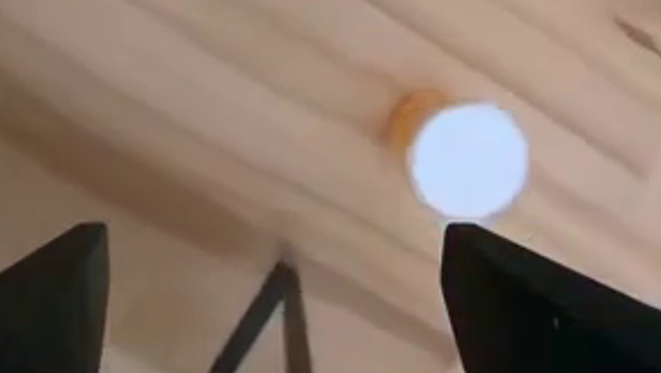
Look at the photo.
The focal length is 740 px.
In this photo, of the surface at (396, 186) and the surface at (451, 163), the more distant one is the surface at (396, 186).
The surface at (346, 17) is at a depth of thirty-four centimetres.
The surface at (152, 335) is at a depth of thirty-seven centimetres.
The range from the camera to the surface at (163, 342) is thirty-seven centimetres.
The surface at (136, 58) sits thirty-three centimetres from the camera.
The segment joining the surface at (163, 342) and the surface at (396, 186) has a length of fourteen centimetres.
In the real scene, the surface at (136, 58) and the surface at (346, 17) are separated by ten centimetres, point to point.
